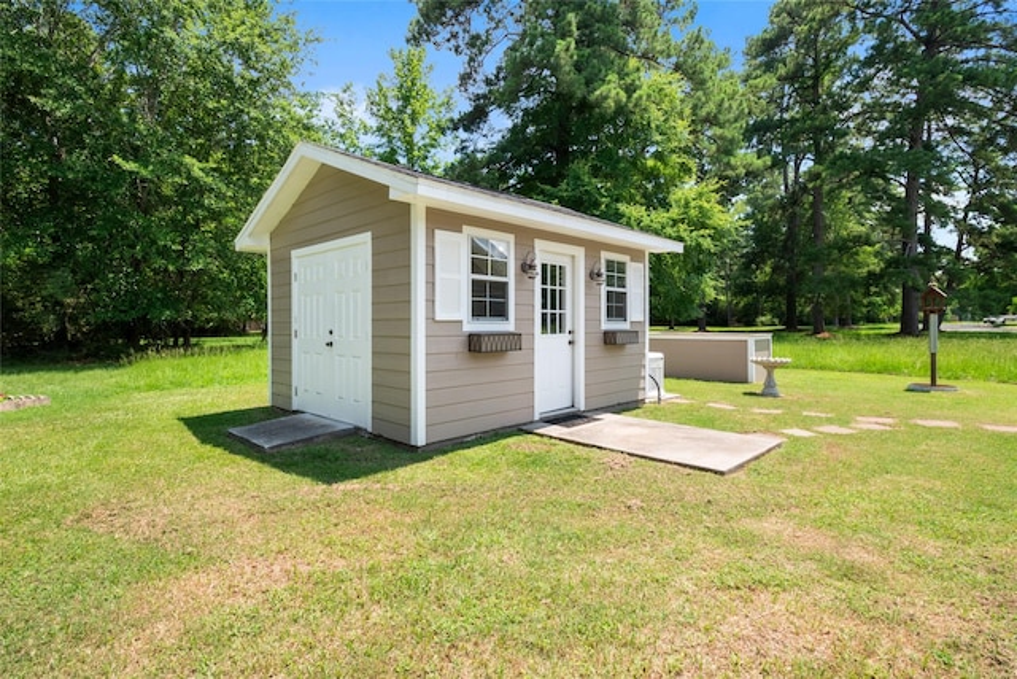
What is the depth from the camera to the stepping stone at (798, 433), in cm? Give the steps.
Edge pixels: (780, 431), (816, 434)
True span across the line of sight ≈ 37.5 cm
Span in pixels = √((816 - 780)² + (434 - 431)²) = 36 px
Focal length ≈ 500 px
Depth = focal length × true span / span in pixels = 500 × 37.5 / 36 = 520.8 cm
